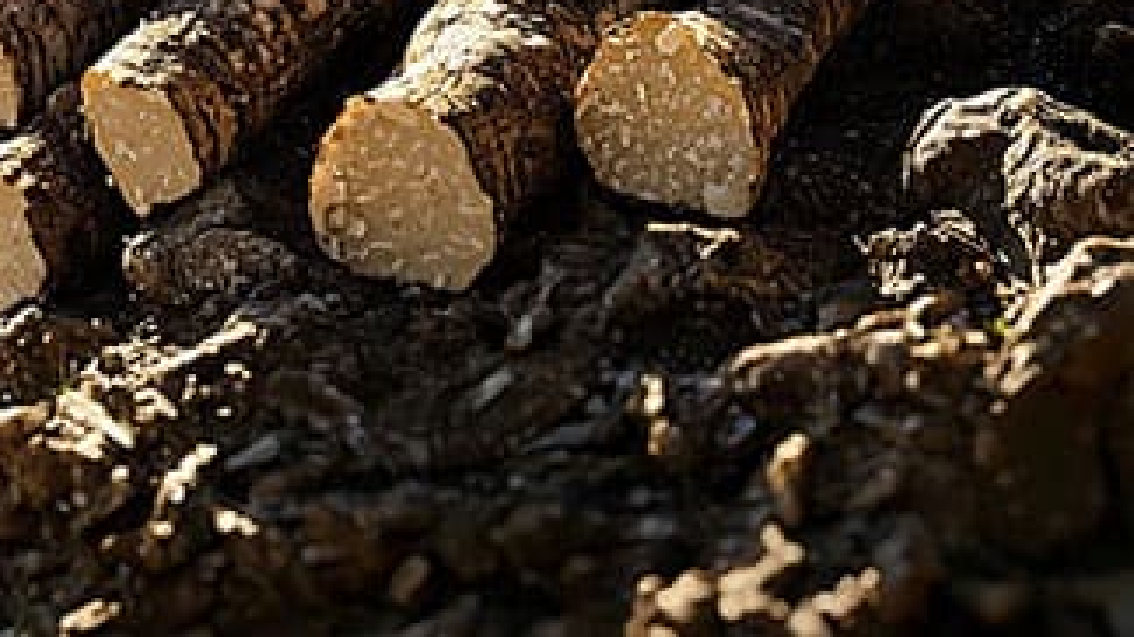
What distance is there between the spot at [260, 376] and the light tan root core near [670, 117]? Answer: About 4.8cm.
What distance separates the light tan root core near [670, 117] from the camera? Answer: About 44.0cm.
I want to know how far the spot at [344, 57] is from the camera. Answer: About 46.3cm.
